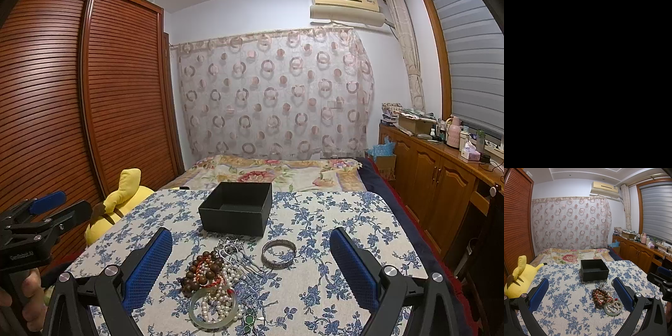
**Question:** What distance separates the yellow plush at pixel (520, 279) from the spot at pixel (601, 289)? Roughly is fine.
**Answer:** 58 cm.

**Question:** What is the direct line distance between the spot at pixel (607, 254) and the spot at pixel (599, 194)? Roughly is fine.
**Answer:** 182 cm.

**Question:** what is distance of the spot at pixel (599, 194) to the camera
Roughly is fine.
**Answer:** 189 cm.

**Question:** How far from the camera would you say the yellow plush at pixel (520, 279) is? Roughly is fine.
**Answer:** 41 cm.

**Question:** Under 180 cm from the camera, the spot at pixel (612, 232)?
**Answer:** No.

